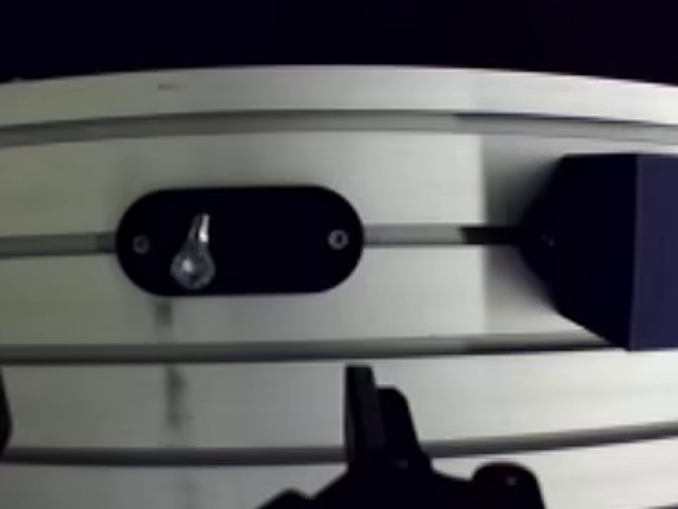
Q: How wide do my fingers need to spread to hold the black oval holder at (285, 230) (millimetres)?
A: 44 mm
Q: depth of the black oval holder at (285, 230)
Use millimetres.
A: 291 mm
Q: What is the length of the black oval holder at (285, 230) at its widest or tallest, whichever is longer (millimetres)?
A: 104 mm
Q: Find the distance between the dark block at (649, 230) and the camera. Use millimetres.
A: 235 mm
Q: Please give distance of the black oval holder at (285, 230) from the dark block at (649, 230). Use millimetres.
A: 145 mm
